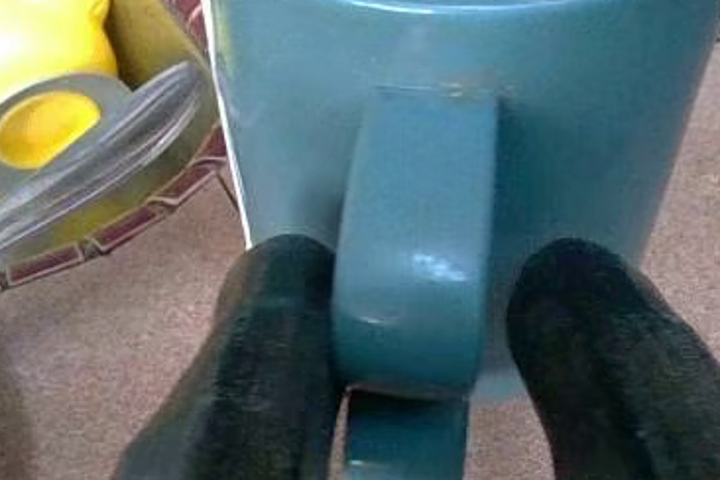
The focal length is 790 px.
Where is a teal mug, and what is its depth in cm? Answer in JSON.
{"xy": [396, 115], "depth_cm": 9.0}
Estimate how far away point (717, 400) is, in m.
0.07
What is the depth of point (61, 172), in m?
0.15
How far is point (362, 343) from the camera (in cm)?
8.0
